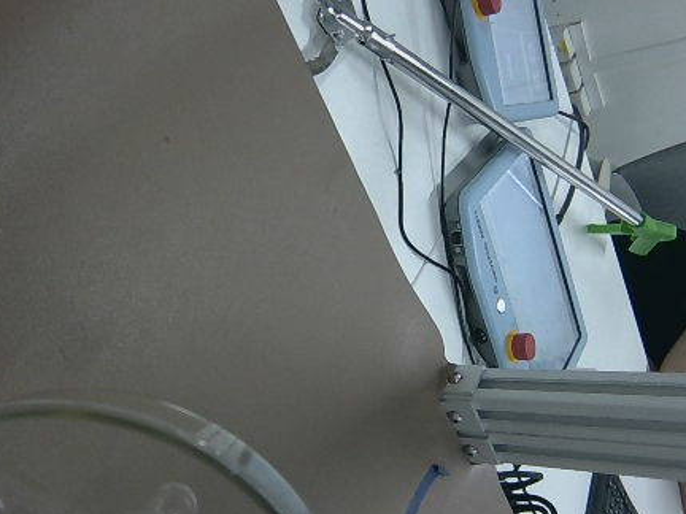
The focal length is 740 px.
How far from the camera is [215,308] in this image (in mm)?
333

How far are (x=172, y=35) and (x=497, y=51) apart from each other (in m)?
0.574

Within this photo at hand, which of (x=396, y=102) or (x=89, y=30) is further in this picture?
(x=396, y=102)

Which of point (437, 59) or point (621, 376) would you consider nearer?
point (621, 376)

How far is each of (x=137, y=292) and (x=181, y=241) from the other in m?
0.034

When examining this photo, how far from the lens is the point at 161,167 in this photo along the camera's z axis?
1.028ft

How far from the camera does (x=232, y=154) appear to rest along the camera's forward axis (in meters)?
0.351

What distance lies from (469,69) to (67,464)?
65.2cm

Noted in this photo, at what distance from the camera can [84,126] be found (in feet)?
0.931

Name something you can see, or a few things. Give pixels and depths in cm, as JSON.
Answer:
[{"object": "metal post", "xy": [626, 419], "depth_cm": 42.6}]

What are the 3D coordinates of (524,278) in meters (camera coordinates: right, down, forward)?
(0.199, 0.024, 0.827)

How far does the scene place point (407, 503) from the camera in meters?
0.451

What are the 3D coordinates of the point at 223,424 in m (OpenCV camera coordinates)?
(-0.054, 0.076, 0.331)

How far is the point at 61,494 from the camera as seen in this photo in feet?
0.799

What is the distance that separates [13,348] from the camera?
25.1 cm

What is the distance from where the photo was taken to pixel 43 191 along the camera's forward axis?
0.266 m

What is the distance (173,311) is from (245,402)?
0.061 metres

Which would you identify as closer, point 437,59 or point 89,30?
point 89,30
